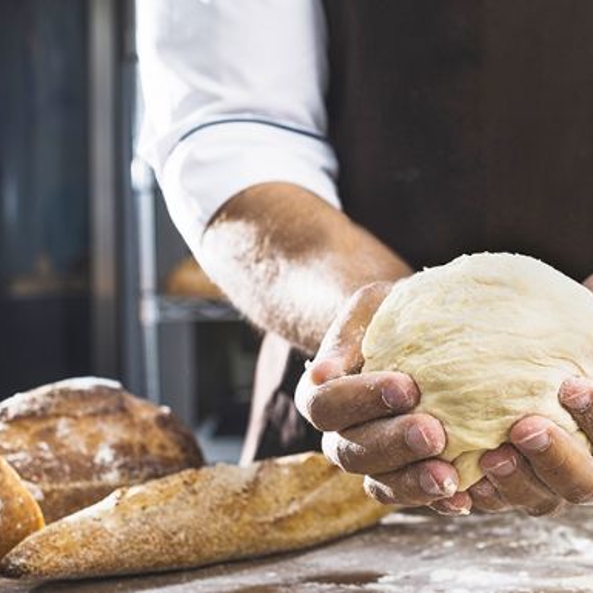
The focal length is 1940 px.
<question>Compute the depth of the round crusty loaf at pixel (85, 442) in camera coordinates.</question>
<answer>4.8 feet</answer>
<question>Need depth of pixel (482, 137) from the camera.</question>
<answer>5.3 feet</answer>
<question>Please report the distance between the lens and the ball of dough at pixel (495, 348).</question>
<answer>3.9 feet</answer>
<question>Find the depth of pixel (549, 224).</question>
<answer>5.4 feet</answer>
